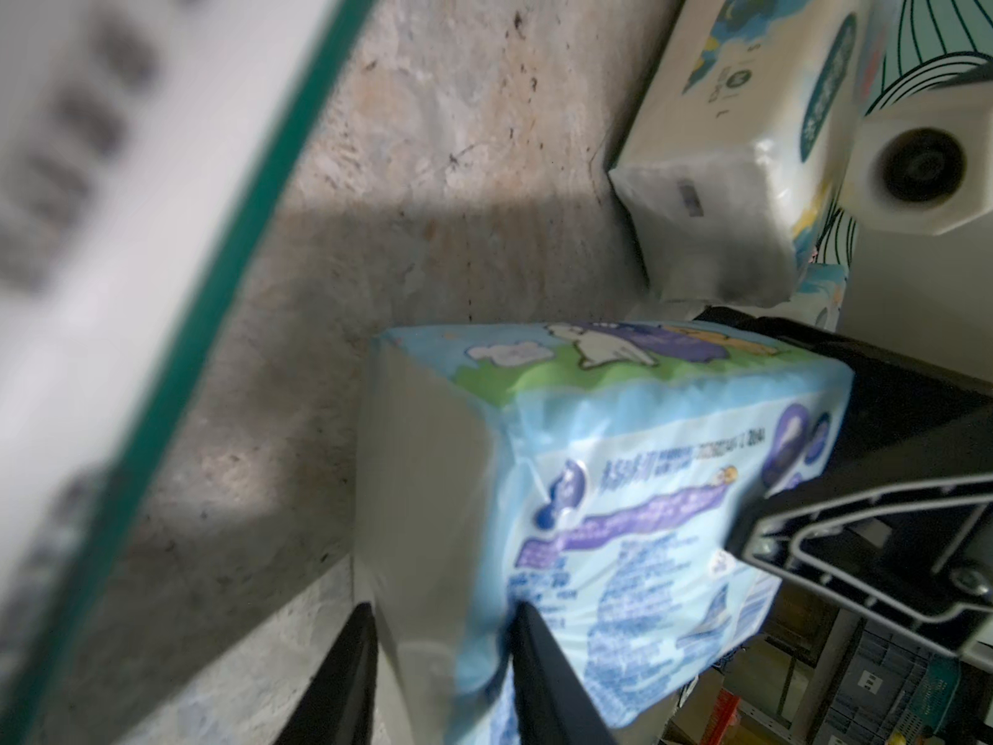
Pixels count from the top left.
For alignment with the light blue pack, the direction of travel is right.
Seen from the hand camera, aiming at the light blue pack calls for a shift up.
